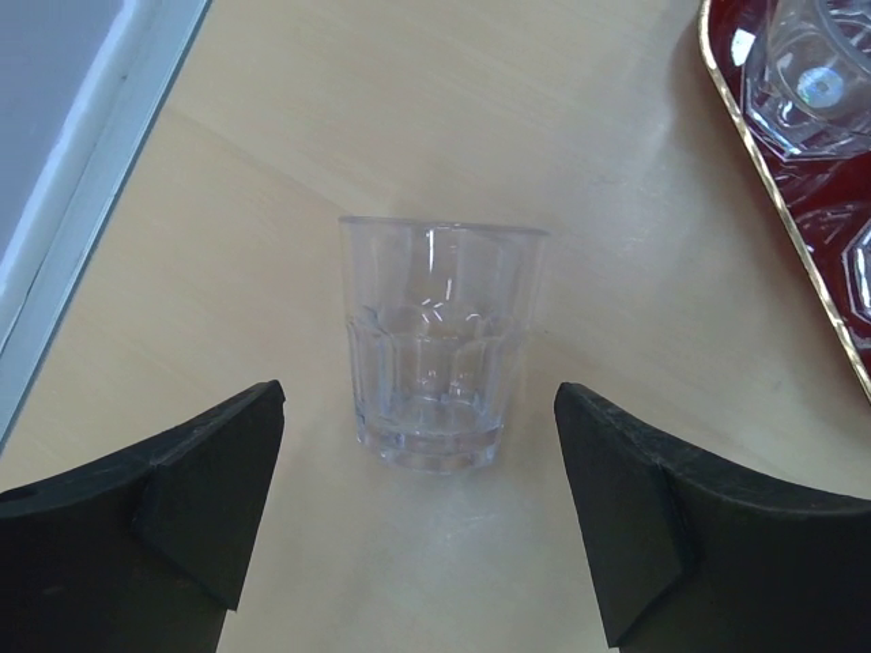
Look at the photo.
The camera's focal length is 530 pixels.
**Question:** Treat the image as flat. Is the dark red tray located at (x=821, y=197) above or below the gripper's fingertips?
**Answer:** The dark red tray located at (x=821, y=197) appears above the gripper's fingertips in the image.

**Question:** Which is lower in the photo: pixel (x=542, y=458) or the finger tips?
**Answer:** In the photo, pixel (x=542, y=458) appears lower than the finger tips.

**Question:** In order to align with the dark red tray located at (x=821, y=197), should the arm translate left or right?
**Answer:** Right, judging by the image.

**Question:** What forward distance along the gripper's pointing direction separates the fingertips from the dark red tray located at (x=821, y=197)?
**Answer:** About 4.8 centimeters, forward only.

